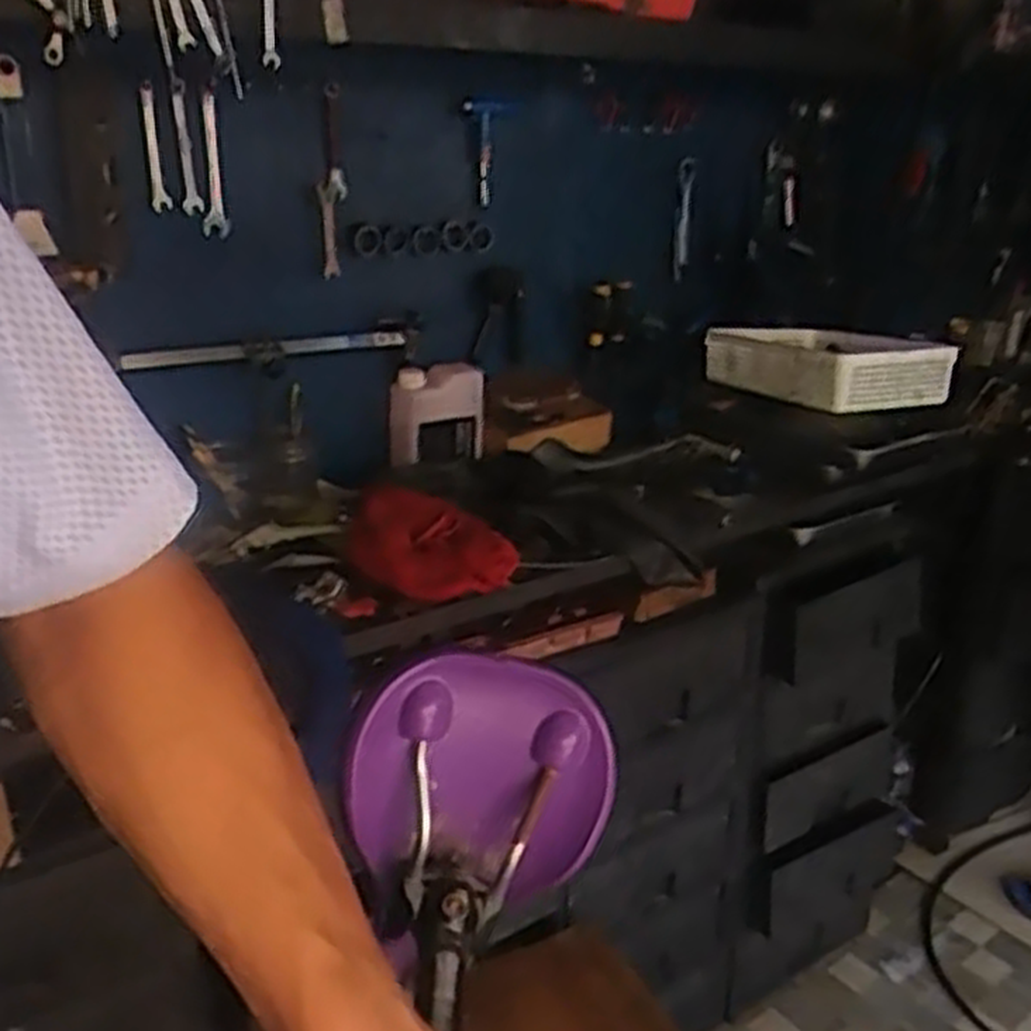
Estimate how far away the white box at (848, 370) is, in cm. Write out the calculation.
Edges: (705, 357), (951, 385)
True size ≈ 39.3 cm
Size in pixels = √((951 − 705)² + (385 − 357)²) = 248 px
Focal length ≈ 1020 px
Distance from the camera = focal length × true size ÷ size in pixels = 1020 × 39.3 ÷ 248 = 161.6 cm
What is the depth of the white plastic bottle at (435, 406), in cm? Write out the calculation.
Edges: (459, 361), (459, 454)
True size ≈ 13.1 cm
Size in pixels = 454 − 361 = 93 px
Distance from the camera = focal length × true size ÷ size in pixels = 1020 × 13.1 ÷ 93 = 143.7 cm
